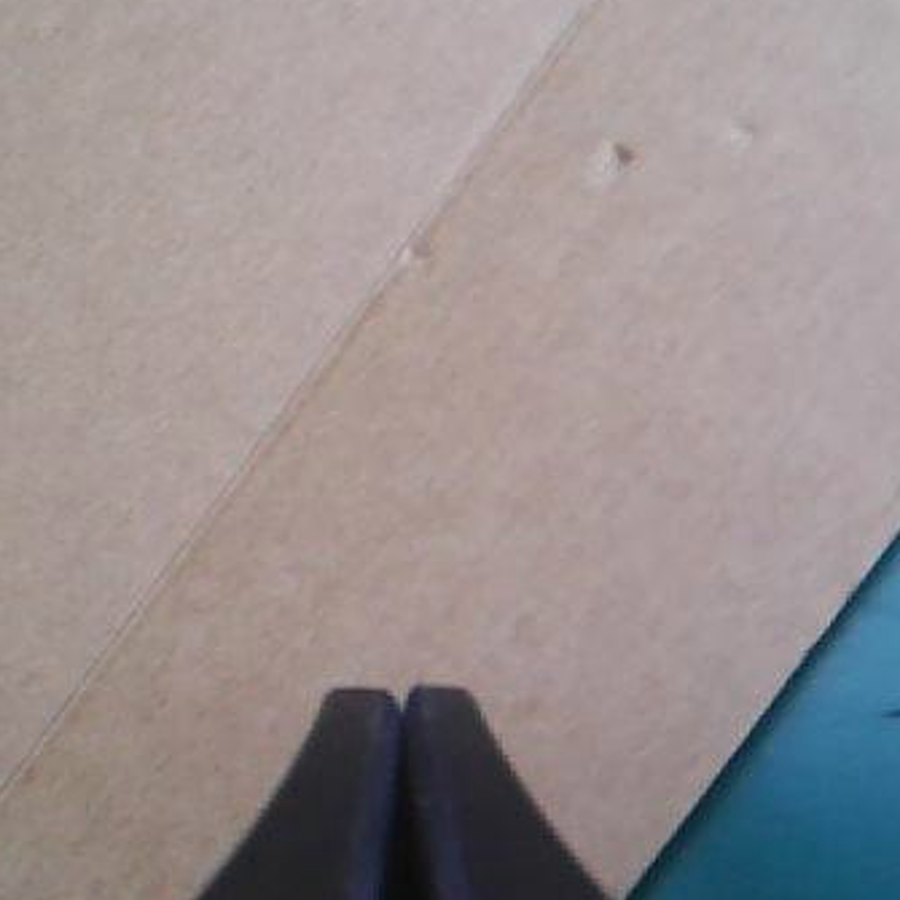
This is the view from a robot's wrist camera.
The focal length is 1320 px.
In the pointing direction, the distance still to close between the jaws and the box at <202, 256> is 15.5 centimetres.
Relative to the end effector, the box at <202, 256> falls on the left.
